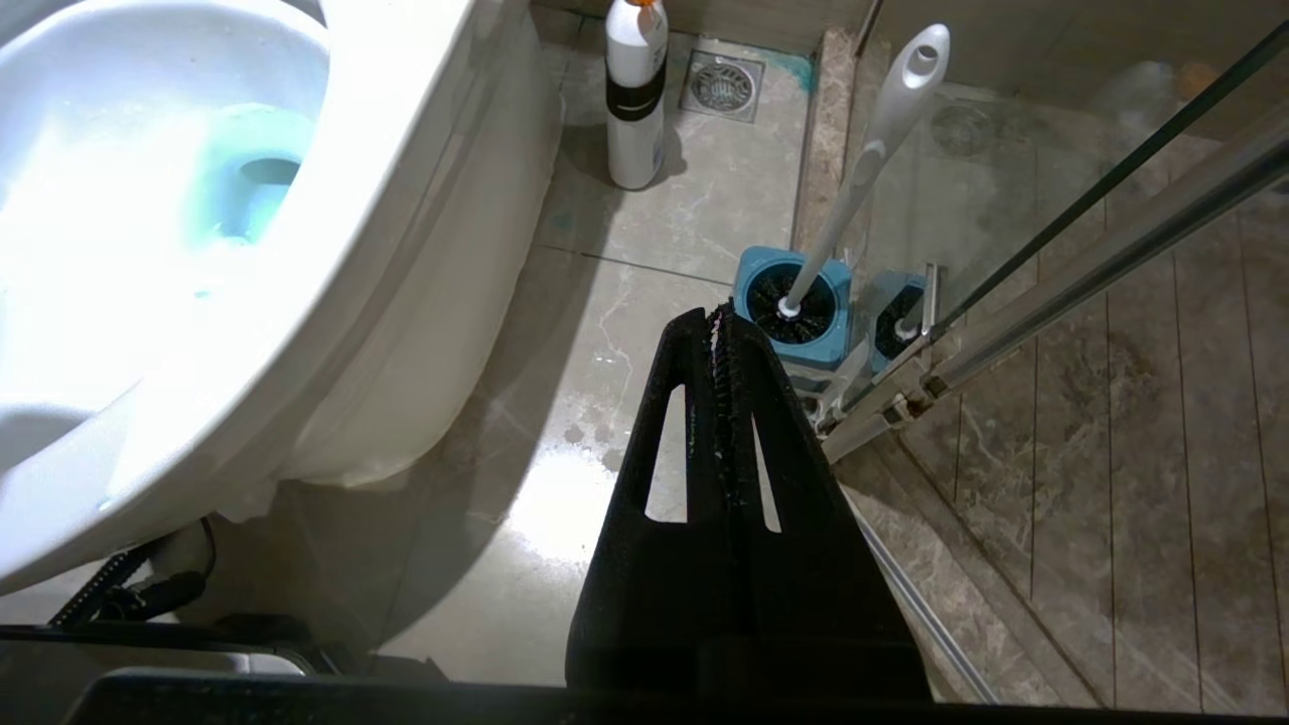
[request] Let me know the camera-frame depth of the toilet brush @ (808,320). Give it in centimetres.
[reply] Roughly 56.7cm from the viewpoint.
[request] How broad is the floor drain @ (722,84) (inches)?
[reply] It's about 3.7in across.
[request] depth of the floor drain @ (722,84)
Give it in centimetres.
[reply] The depth is 86.3cm.
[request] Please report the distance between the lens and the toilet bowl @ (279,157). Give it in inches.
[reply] 21.2in from the camera.
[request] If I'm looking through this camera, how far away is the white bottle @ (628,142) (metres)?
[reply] 0.722m, roughly.
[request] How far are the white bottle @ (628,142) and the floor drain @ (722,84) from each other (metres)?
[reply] They're about 0.225m apart.
